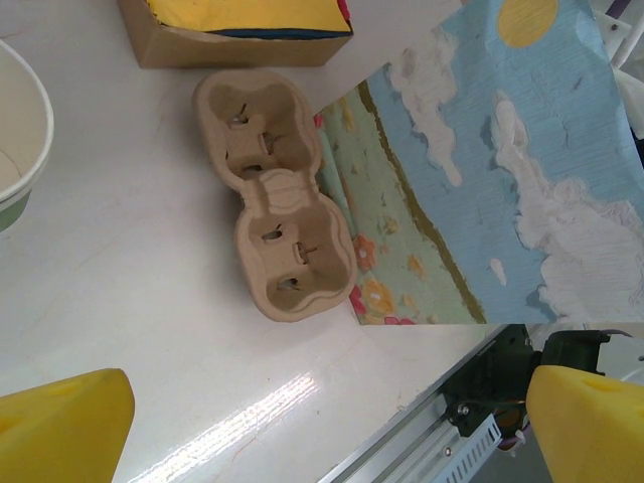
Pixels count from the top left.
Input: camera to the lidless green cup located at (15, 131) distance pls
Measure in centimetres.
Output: 21.3 cm
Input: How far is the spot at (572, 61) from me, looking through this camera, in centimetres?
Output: 20.3 cm
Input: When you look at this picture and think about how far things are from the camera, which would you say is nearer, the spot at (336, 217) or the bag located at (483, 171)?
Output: the bag located at (483, 171)
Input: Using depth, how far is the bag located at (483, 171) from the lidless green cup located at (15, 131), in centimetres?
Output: 27.1 cm
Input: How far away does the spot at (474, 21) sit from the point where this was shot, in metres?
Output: 0.231 m
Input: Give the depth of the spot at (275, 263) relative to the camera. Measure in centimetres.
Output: 36.3 cm
